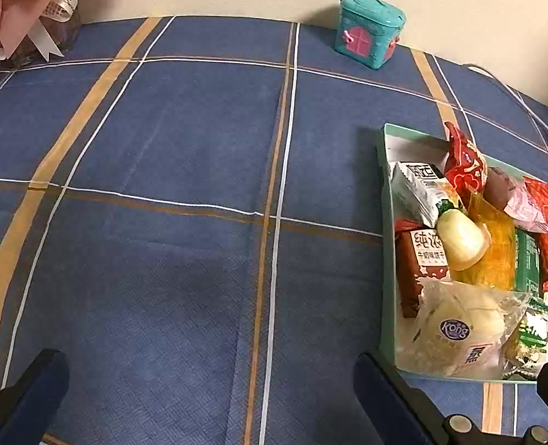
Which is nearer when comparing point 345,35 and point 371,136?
point 371,136

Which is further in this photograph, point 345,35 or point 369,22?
point 345,35

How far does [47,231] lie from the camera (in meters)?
0.25

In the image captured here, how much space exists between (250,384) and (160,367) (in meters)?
0.06

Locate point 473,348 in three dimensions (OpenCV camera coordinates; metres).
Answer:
(0.127, 0.071, 0.172)

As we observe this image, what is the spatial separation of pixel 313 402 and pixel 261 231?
0.14 metres

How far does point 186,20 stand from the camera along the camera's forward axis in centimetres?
46.2

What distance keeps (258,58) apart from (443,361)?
38.9cm

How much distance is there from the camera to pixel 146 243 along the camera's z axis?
0.25 meters

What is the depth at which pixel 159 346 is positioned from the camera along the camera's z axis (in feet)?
0.69

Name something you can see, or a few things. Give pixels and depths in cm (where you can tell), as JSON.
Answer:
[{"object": "pale green tray", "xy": [387, 219], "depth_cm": 27.1}, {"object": "clear-bagged steamed bun", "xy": [458, 329]}, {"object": "teal toy house", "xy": [367, 32], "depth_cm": 38.5}]

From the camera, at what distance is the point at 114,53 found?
0.40 metres

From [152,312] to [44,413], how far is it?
0.16 metres

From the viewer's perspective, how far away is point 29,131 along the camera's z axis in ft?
1.02

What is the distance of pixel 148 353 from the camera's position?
0.678 ft

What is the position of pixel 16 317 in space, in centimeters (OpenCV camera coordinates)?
(-20.2, 7.3, 20.2)

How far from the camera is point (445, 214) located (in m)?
0.25

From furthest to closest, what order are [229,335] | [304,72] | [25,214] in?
[304,72]
[25,214]
[229,335]
